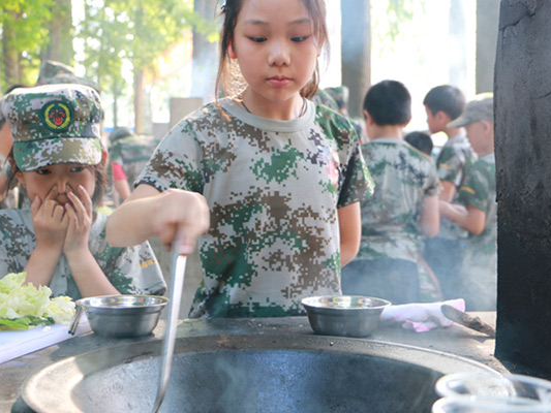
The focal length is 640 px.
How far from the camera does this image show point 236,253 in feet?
7.67

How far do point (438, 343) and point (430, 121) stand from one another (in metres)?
4.54

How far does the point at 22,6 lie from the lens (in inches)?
527

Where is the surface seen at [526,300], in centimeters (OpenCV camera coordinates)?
(64, 24, 163)

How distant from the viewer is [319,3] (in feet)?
7.47

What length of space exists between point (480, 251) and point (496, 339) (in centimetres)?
376

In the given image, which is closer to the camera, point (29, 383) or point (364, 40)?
point (29, 383)

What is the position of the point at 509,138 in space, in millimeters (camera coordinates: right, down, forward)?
(613, -178, 1683)

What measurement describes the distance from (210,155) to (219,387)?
2.84ft

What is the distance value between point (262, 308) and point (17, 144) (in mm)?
1351

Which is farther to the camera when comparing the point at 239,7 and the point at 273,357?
the point at 239,7

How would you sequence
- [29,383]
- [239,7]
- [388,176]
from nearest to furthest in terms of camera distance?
[29,383]
[239,7]
[388,176]

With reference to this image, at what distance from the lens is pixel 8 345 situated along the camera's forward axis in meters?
1.79

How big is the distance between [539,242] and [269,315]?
105 centimetres

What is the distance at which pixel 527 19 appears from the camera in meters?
1.59

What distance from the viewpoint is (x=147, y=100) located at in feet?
200

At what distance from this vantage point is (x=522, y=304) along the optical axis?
5.41 ft

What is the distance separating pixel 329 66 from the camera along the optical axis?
107 inches

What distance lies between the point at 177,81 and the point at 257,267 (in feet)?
181

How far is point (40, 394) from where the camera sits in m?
1.33

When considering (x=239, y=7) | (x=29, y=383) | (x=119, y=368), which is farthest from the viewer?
(x=239, y=7)

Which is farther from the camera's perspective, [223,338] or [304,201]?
[304,201]

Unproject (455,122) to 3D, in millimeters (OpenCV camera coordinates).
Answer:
(1538, -720, 5487)
